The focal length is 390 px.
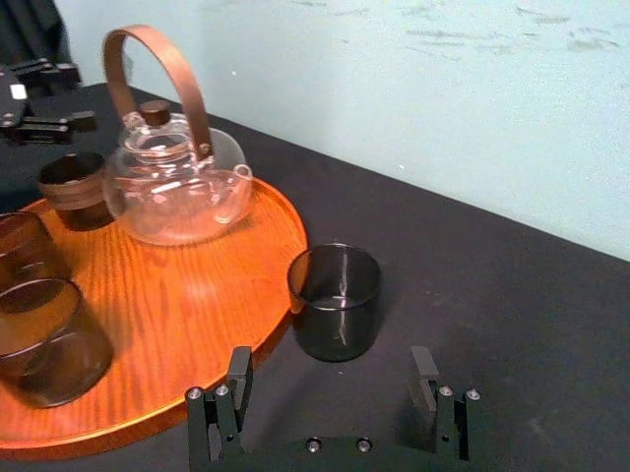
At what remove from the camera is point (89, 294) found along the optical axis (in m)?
0.335

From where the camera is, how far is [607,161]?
1.055 feet

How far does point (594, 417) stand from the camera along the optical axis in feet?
0.781

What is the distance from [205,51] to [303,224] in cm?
36.5

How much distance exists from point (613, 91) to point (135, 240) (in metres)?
0.440

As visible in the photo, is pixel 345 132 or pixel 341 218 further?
pixel 345 132

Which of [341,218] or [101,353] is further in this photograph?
[341,218]

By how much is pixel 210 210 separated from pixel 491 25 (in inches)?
11.50

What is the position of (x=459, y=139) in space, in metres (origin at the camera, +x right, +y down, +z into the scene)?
(0.145, -0.105, 0.394)

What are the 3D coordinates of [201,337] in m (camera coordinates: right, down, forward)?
(-0.089, 0.073, 0.295)

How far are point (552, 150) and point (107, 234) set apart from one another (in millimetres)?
439

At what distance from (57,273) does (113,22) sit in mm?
611

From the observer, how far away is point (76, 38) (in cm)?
86.5

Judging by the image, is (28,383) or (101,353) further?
(101,353)

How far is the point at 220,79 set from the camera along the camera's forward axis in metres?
0.601

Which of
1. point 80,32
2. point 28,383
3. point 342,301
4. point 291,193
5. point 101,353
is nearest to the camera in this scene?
point 28,383

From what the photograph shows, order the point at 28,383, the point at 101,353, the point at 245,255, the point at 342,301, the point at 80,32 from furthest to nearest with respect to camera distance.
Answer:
1. the point at 80,32
2. the point at 245,255
3. the point at 342,301
4. the point at 101,353
5. the point at 28,383

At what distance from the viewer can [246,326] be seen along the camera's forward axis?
30.0 centimetres

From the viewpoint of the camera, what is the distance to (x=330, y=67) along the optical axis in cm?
45.2

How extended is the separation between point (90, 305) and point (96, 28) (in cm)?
70.9

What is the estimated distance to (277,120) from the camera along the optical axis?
561mm

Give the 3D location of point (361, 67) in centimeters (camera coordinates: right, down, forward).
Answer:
(4.9, -19.3, 42.6)

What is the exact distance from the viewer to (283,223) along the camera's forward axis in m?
0.400
